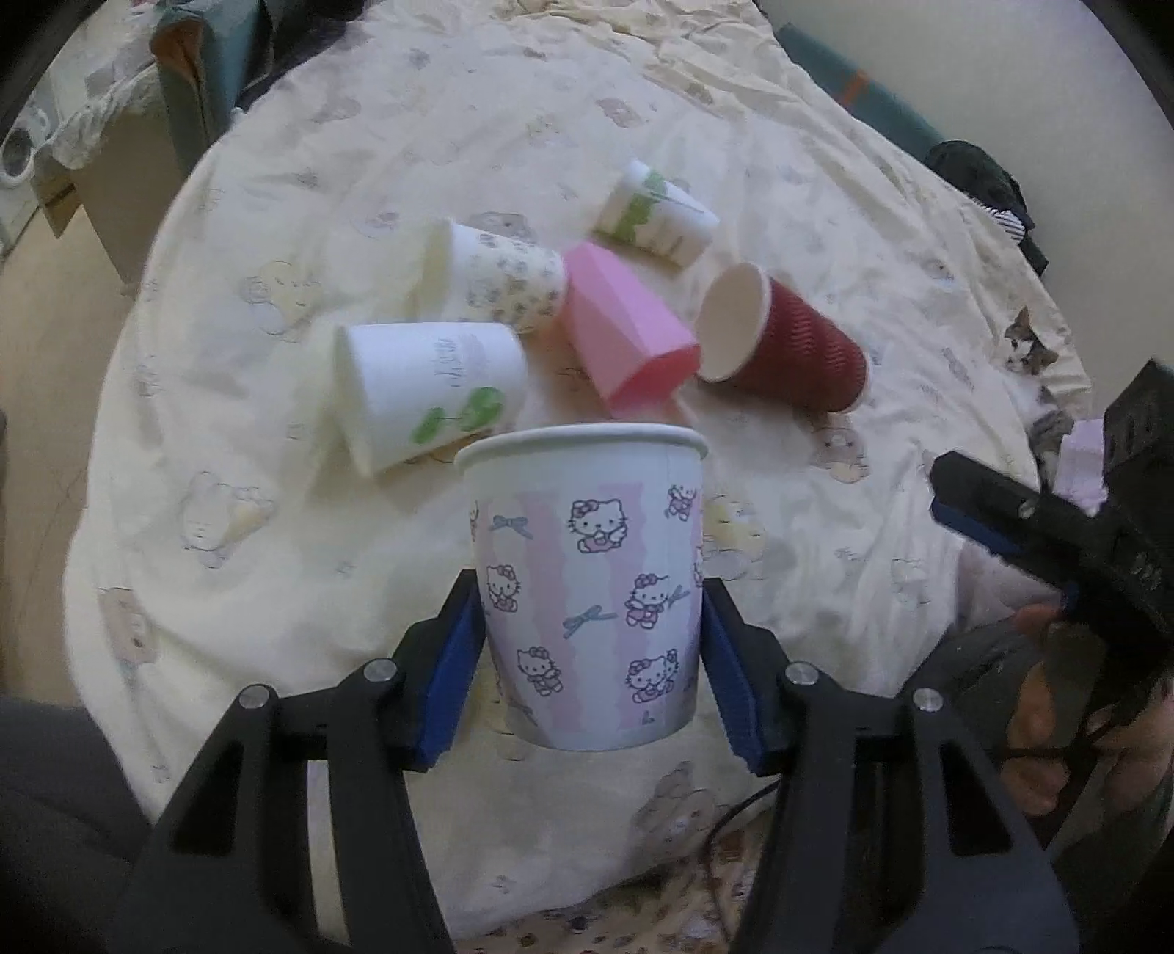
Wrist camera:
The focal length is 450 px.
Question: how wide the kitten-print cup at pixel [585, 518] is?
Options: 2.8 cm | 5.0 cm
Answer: 5.0 cm

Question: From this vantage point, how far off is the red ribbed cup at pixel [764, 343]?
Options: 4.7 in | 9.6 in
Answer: 9.6 in

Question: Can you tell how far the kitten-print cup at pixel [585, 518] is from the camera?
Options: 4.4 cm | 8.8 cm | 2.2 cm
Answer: 8.8 cm

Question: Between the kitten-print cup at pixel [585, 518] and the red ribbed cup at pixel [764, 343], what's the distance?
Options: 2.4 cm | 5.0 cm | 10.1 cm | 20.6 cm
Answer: 20.6 cm

